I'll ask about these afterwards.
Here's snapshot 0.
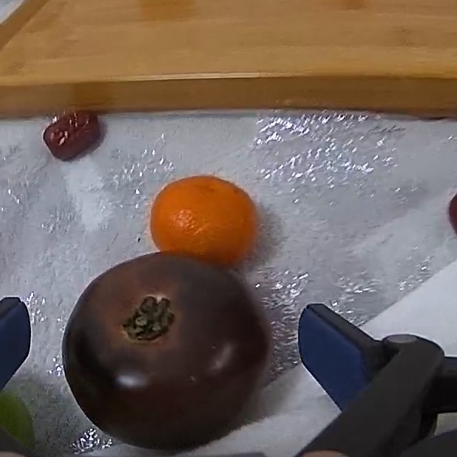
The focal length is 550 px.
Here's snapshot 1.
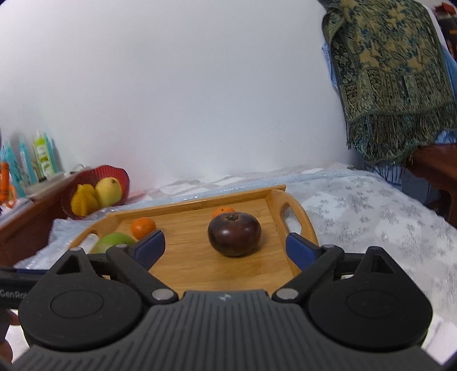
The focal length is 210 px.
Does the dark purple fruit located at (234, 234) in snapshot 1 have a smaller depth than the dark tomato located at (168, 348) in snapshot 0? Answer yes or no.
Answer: no
